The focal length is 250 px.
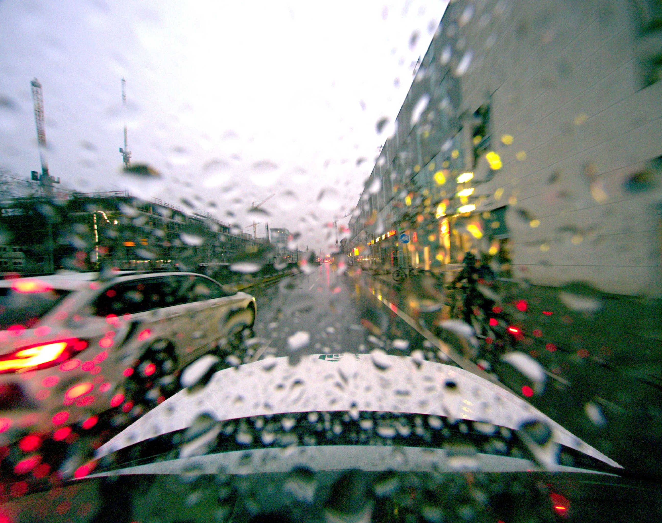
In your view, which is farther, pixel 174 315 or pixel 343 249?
pixel 343 249

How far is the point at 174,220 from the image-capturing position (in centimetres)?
7711

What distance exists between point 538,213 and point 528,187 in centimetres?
121

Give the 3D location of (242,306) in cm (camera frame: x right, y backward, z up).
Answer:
(-194, -518, -97)

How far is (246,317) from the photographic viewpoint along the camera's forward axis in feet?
17.8

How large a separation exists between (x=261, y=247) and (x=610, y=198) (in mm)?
42707

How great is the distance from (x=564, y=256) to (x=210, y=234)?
25.6m

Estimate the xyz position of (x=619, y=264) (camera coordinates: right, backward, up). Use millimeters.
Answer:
(8189, -7147, -141)

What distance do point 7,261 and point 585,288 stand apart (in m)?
88.9

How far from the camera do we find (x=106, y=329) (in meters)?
2.26

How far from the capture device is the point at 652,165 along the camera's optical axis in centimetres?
635

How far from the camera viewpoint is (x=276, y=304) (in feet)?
30.4

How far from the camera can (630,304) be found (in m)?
6.78

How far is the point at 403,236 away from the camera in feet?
45.6

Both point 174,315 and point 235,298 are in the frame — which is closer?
point 174,315

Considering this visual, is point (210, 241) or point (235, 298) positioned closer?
point (235, 298)

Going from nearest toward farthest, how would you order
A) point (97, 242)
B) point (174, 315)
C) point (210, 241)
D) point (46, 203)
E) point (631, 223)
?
point (174, 315)
point (631, 223)
point (210, 241)
point (46, 203)
point (97, 242)

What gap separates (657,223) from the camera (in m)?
6.33

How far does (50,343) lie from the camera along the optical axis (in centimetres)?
183

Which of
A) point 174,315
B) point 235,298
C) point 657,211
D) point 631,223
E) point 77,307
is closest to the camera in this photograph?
point 77,307

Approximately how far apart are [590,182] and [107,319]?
11.9 m

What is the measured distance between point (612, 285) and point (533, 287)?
287cm

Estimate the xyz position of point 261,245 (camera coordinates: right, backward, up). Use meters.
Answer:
(-13.23, -44.19, 2.63)
